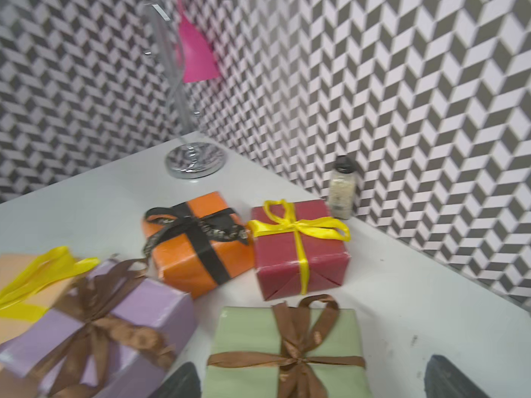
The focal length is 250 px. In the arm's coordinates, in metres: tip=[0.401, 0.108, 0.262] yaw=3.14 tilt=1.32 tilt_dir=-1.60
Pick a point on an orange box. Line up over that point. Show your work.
Orange box: at (199, 262)
Where the gripper would land: below the image
Offset right in the image ≈ -0.120 m
Offset up in the image ≈ 0.209 m
Image right, in the arm's axes = (cos(yaw), sin(yaw)) = (cos(3.14), sin(3.14)) = (-1.000, 0.002)
Image up, in the arm's axes = (-sin(yaw), cos(yaw)) = (-0.002, -1.000)
Move = offset right · image right + offset up · image up = -0.120 · (-1.000, 0.002) + 0.209 · (-0.002, -1.000) = (0.120, -0.209) m
Target = tip + move = (0.401, 0.108) + (0.120, -0.209) = (0.521, -0.101) m
Distance to move = √(0.120² + (-0.209)²) = 0.241 m
Lined up before the move (within 0.02 m)? 0.241 ≥ 0.02, so no
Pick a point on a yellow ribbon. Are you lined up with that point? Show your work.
Yellow ribbon: at (319, 227)
Where the gripper would land: below the image
Offset right in the image ≈ 0.060 m
Offset up in the image ≈ 0.268 m
Image right, in the arm's axes = (cos(yaw), sin(yaw)) = (cos(3.14), sin(3.14)) = (-1.000, 0.002)
Image up, in the arm's axes = (-sin(yaw), cos(yaw)) = (-0.002, -1.000)
Move = offset right · image right + offset up · image up = 0.060 · (-1.000, 0.002) + 0.268 · (-0.002, -1.000) = (-0.061, -0.268) m
Target = tip + move = (0.401, 0.108) + (-0.061, -0.268) = (0.340, -0.160) m
Distance to move = √((-0.061)² + (-0.268)²) = 0.275 m
Lined up (within 0.02 m)? 0.275 ≥ 0.02, so no
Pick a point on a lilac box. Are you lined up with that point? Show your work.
Lilac box: at (156, 306)
Where the gripper would land: below the image
Offset right in the image ≈ -0.147 m
Offset up in the image ≈ 0.129 m
Image right, in the arm's axes = (cos(yaw), sin(yaw)) = (cos(3.14), sin(3.14)) = (-1.000, 0.002)
Image up, in the arm's axes = (-sin(yaw), cos(yaw)) = (-0.002, -1.000)
Move = offset right · image right + offset up · image up = -0.147 · (-1.000, 0.002) + 0.129 · (-0.002, -1.000) = (0.147, -0.129) m
Target = tip + move = (0.401, 0.108) + (0.147, -0.129) = (0.548, -0.021) m
Distance to move = √(0.147² + (-0.129)²) = 0.196 m
Lined up (within 0.02 m)? 0.196 ≥ 0.02, so no
